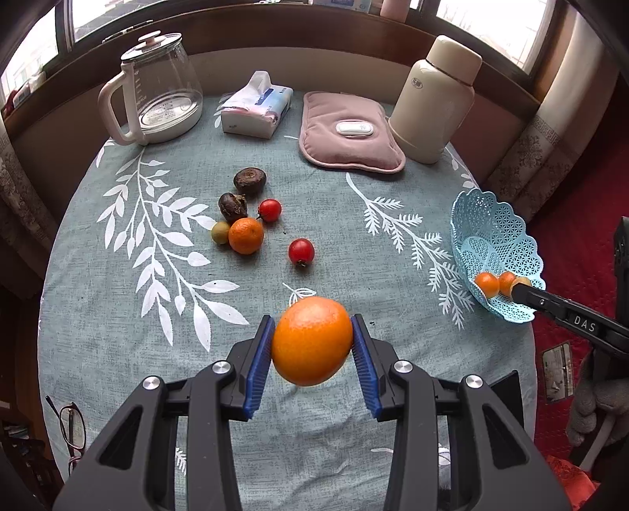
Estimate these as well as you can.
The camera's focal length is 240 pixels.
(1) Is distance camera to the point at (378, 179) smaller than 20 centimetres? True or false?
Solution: False.
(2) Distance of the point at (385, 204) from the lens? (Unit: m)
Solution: 0.330 metres.
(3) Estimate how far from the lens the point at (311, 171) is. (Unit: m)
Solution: 0.335 metres.
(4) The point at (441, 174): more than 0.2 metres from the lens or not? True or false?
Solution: True.
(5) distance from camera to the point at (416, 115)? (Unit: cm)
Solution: 33.4 centimetres.
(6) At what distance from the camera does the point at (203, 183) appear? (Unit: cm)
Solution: 30.3 centimetres.
